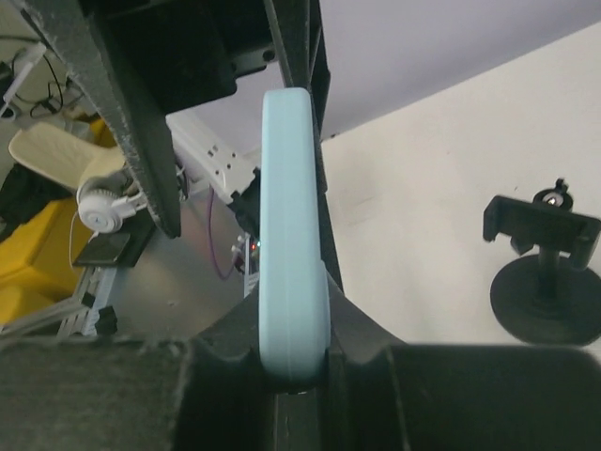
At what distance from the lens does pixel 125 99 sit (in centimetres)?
12.7

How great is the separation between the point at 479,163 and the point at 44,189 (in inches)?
103.22

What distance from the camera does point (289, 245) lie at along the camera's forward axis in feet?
0.220

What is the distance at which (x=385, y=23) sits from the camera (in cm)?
69.2

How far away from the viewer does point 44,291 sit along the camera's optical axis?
7.165 ft

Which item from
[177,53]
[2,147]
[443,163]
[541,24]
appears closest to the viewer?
[177,53]

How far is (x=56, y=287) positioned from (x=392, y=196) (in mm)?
2286

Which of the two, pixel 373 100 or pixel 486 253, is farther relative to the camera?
pixel 373 100

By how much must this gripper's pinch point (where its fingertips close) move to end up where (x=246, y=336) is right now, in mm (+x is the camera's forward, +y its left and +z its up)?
(-69, 11, -6)

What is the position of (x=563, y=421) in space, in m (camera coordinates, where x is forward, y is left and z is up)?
(0.030, -0.022, -0.016)

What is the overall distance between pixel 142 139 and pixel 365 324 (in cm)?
10.1

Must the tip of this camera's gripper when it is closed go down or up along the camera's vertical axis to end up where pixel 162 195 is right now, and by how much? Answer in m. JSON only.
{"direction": "up", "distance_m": 0.030}

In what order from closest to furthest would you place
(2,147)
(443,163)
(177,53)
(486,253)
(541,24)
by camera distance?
1. (177,53)
2. (486,253)
3. (443,163)
4. (541,24)
5. (2,147)

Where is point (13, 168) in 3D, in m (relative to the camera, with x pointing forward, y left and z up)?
(2.241, 1.780, 0.382)

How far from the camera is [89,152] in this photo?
2385mm

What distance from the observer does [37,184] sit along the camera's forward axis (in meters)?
2.310

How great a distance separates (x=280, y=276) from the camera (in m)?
0.065

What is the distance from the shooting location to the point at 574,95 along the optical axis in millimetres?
563

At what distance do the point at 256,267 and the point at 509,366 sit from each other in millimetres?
610

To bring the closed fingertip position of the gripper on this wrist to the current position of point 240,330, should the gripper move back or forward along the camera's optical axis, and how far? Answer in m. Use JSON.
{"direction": "back", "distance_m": 0.065}

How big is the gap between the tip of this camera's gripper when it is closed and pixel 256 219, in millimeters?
379

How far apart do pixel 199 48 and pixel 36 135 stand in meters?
2.479

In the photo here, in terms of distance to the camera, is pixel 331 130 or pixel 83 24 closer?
pixel 83 24

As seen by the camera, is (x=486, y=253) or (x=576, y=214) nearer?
(x=576, y=214)

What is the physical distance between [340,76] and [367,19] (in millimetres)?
117

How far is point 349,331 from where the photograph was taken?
0.083 meters

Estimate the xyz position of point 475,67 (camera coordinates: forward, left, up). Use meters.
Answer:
(0.770, -0.369, 0.346)
